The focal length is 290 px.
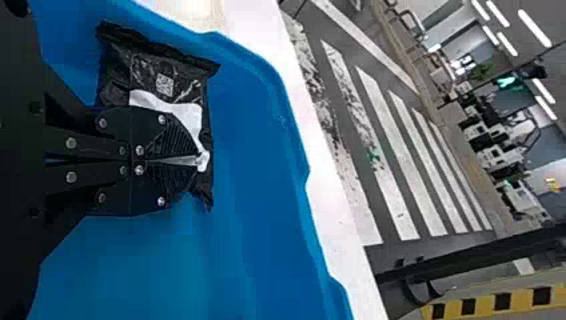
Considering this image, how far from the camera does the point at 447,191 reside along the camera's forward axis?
159.80 inches

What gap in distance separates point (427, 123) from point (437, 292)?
384.3 cm

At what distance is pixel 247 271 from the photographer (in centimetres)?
22.9

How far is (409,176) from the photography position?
10.311 ft

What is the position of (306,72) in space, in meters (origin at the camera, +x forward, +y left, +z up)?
(2.485, -0.166, 0.741)

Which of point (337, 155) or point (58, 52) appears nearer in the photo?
point (58, 52)

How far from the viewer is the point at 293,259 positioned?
0.214 m

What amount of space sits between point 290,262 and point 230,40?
0.614ft

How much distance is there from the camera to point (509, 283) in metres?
1.871

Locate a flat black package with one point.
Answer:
(156,63)

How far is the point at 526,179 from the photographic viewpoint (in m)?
6.390

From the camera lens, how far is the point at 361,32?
4931 millimetres

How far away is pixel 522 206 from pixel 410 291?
5.945 m

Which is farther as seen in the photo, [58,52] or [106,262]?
[58,52]

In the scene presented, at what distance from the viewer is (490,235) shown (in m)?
4.674

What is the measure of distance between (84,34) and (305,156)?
18.0 cm

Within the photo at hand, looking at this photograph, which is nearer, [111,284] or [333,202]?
[111,284]

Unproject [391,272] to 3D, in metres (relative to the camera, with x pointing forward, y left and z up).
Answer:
(1.398, -0.508, -0.553)
